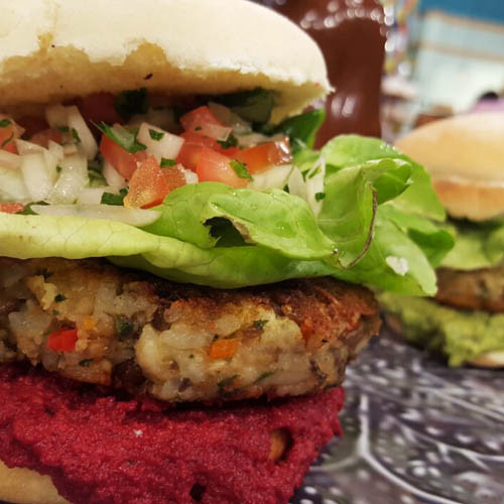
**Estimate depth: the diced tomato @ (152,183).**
Maybe 22 cm.

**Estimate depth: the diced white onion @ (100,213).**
Maybe 22 cm.

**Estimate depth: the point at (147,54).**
Maybe 22 cm.

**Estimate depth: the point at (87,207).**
Maybe 22 cm.

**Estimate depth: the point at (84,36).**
Maybe 22 cm.

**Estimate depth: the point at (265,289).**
Maybe 24 cm.

